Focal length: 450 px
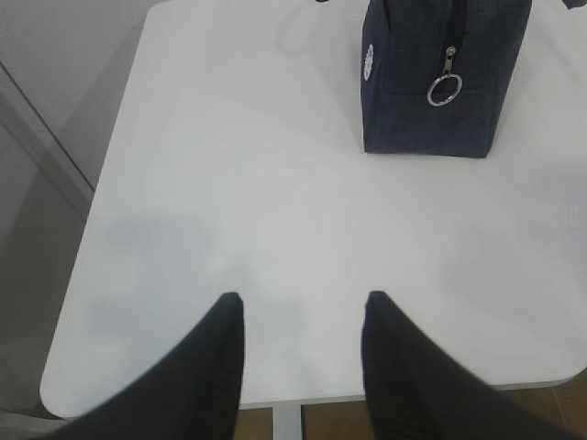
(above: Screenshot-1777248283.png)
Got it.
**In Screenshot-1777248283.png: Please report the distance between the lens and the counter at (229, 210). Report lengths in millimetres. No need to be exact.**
445 mm

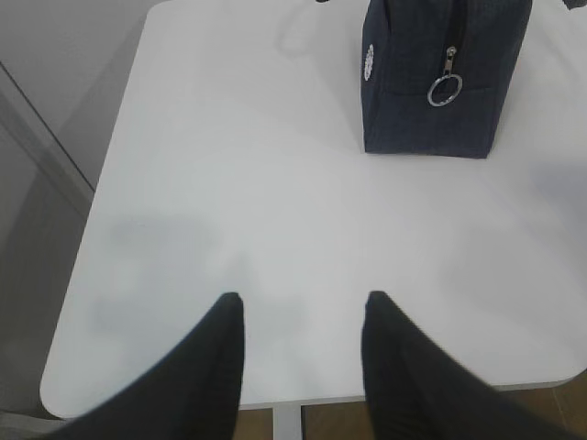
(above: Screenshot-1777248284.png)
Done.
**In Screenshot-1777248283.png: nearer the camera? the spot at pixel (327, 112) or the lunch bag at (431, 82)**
the lunch bag at (431, 82)

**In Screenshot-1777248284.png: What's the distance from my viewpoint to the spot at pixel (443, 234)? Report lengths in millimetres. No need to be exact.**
402 mm

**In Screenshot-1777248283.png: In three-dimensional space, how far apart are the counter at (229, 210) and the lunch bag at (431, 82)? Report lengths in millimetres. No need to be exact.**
219 mm

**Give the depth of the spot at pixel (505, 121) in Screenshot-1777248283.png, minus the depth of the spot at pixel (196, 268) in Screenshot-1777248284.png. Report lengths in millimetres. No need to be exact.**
66 mm

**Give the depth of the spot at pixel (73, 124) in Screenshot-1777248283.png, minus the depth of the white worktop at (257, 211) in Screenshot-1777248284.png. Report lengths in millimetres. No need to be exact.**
386 mm

